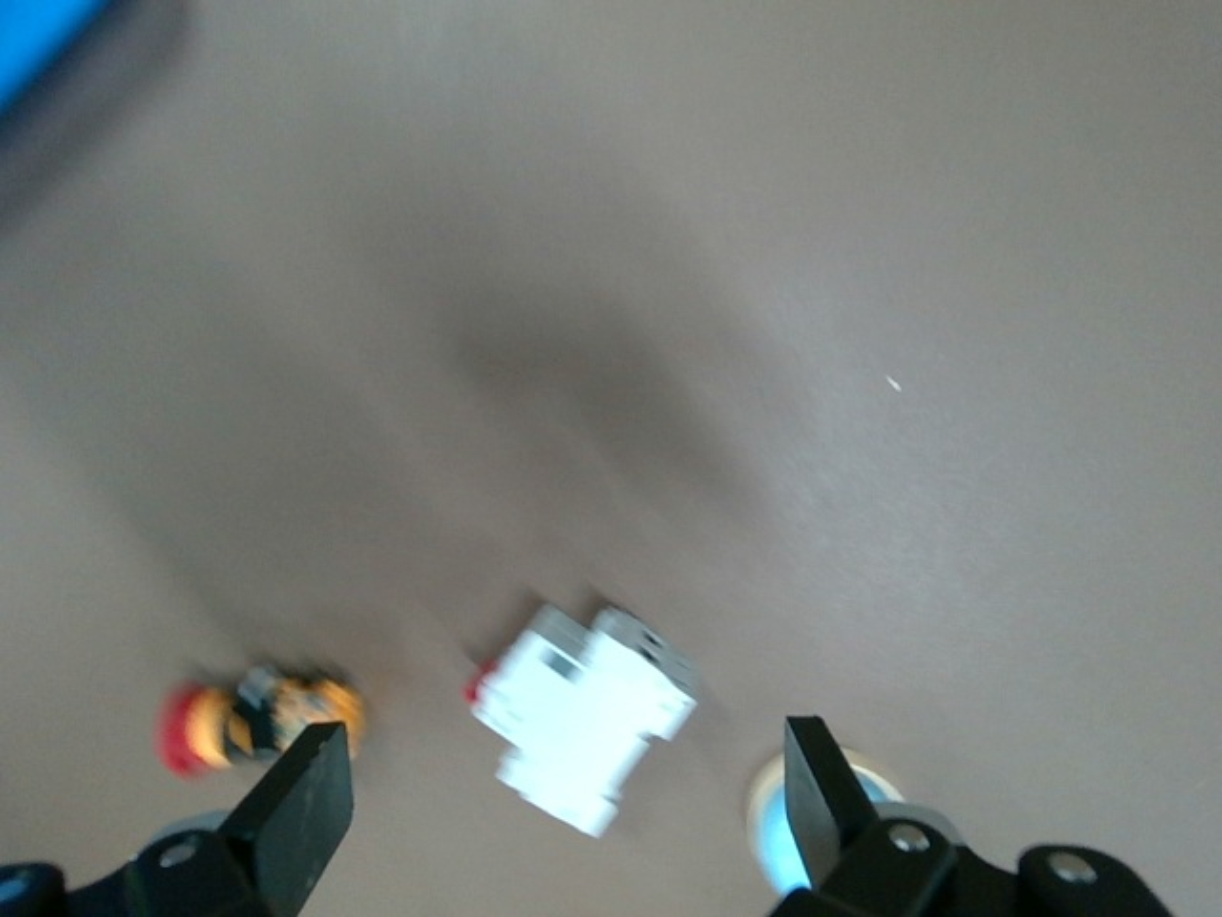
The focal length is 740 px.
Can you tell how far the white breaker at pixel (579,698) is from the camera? 28.7 cm
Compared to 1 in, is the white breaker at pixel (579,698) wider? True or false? true
